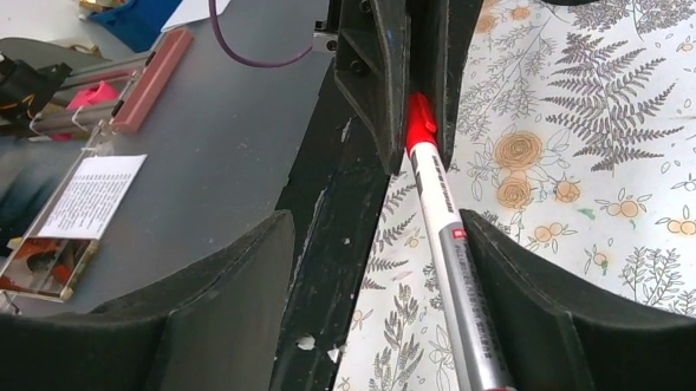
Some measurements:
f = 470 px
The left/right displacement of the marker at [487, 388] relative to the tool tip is 0.022 m to the right.
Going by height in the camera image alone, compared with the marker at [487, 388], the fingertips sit higher.
